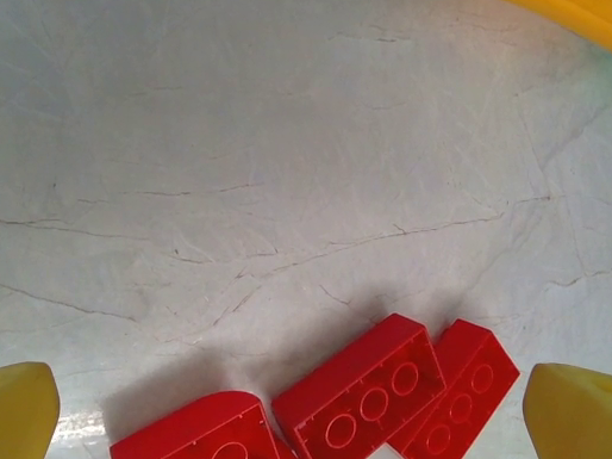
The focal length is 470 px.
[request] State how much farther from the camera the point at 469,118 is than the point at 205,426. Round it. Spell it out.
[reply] Seven centimetres
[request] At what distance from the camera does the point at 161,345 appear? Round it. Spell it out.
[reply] Sixteen centimetres
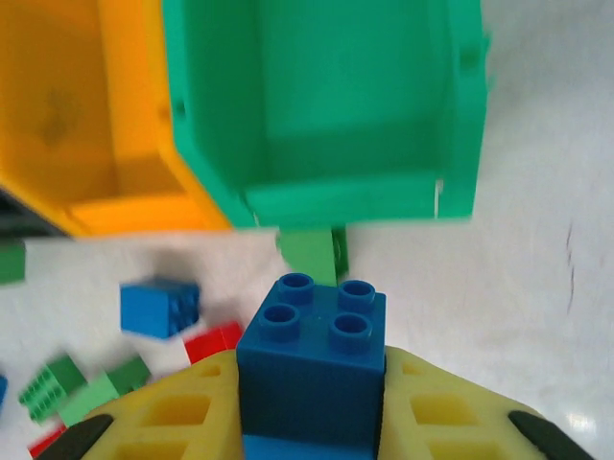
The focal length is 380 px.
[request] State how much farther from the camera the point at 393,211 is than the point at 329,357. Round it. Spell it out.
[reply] Ten centimetres
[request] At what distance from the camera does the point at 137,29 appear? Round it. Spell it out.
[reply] Twenty-five centimetres
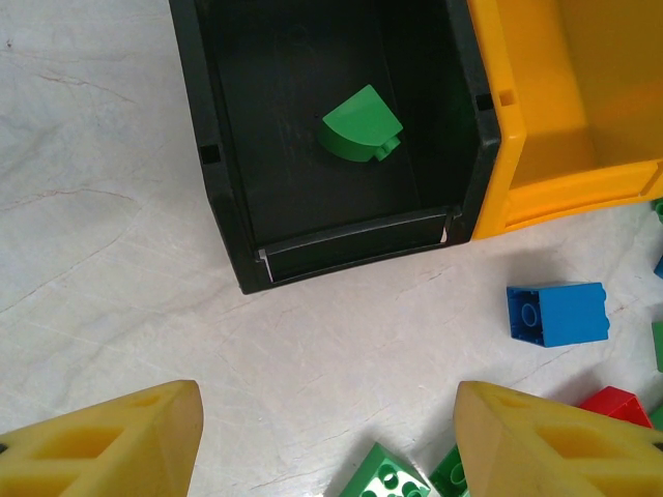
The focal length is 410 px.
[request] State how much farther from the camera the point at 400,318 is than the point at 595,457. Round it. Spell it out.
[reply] Seventeen centimetres
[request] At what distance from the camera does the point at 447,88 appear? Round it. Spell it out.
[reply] Eighteen centimetres
